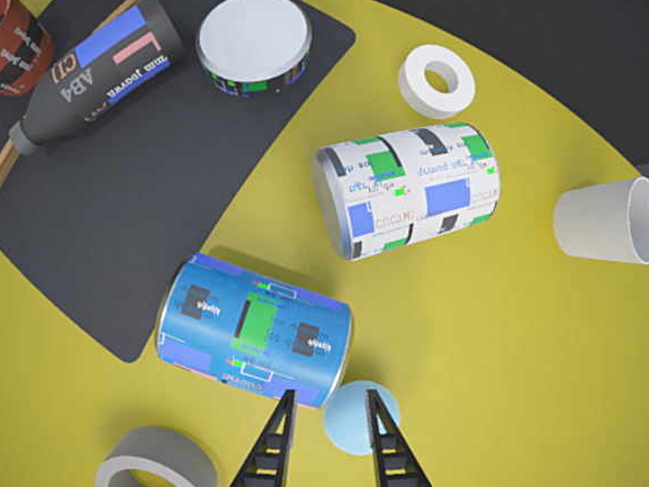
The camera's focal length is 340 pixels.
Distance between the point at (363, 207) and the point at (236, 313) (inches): 3 inches
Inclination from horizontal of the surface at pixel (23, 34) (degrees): 88 degrees
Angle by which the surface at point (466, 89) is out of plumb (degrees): 90 degrees
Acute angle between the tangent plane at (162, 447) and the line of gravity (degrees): 0 degrees
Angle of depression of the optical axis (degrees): 83 degrees
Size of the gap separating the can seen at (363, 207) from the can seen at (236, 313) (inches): 1 inch
